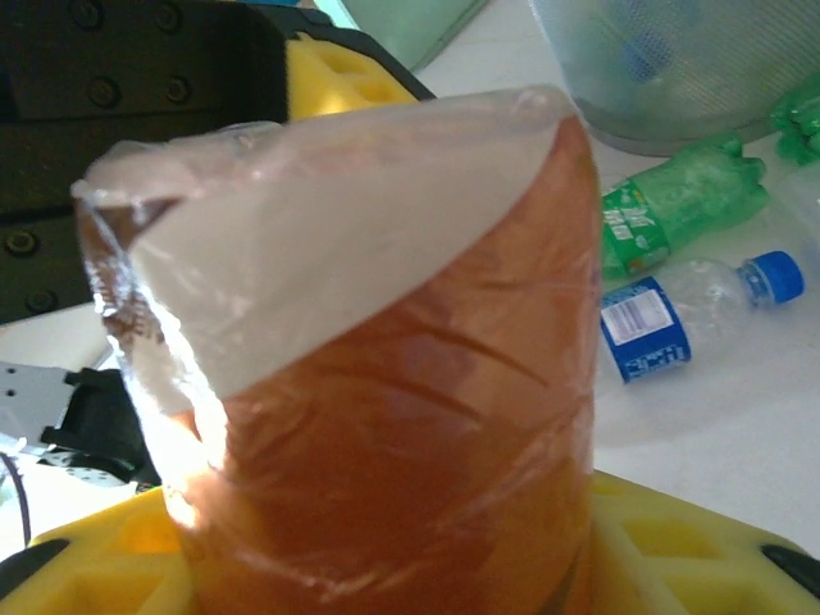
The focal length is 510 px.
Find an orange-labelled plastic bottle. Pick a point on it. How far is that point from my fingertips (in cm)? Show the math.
Where the fingertips would meet: pixel (414, 487), depth ≈ 9.4 cm
Orange-labelled plastic bottle: pixel (410, 383), depth ≈ 5.3 cm
Forward = object depth - fingertip depth = 5.3 - 9.4 = -4.1 cm
Right of the fingertips ≈ -0.1 cm
Down from the fingertips ≈ -2.6 cm
Distance = √(forward² + right² + down²) = √((-4.1)² + (-0.1)² + (-2.6)²) = 4.9 cm
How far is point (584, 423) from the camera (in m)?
0.06
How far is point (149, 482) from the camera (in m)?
0.45
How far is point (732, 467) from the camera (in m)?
0.28
